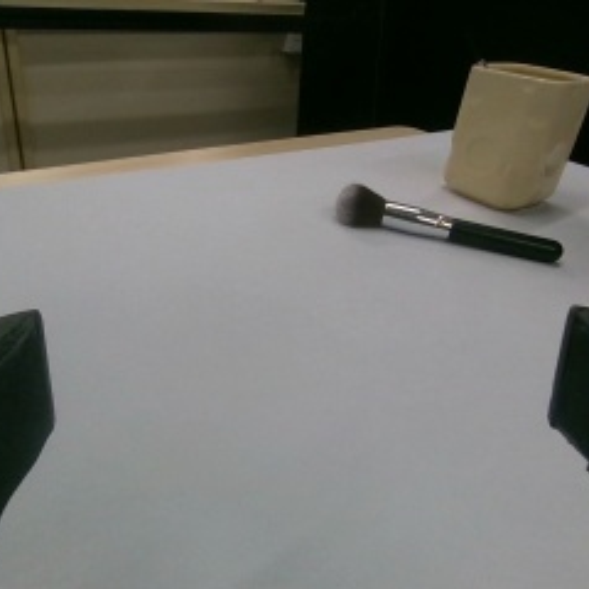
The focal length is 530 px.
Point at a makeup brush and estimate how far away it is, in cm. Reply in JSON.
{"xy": [364, 209], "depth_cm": 40.3}
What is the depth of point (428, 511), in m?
0.197
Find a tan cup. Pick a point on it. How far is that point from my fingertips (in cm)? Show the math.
Where the fingertips would meet: at (293, 330), depth ≈ 11.4 cm
Tan cup: at (523, 101), depth ≈ 41.7 cm
Ahead = object depth - fingertip depth = 41.7 - 11.4 = 30.3 cm
Right of the fingertips ≈ 20.7 cm
Down from the fingertips ≈ -16.0 cm
Straight-line distance = sqrt(ahead^2 + right^2 + down^2) = sqrt(30.3^2 + 20.7^2 + (-16.0)^2) = 40.0 cm
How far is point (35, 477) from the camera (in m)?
0.196
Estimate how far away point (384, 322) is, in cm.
30.2
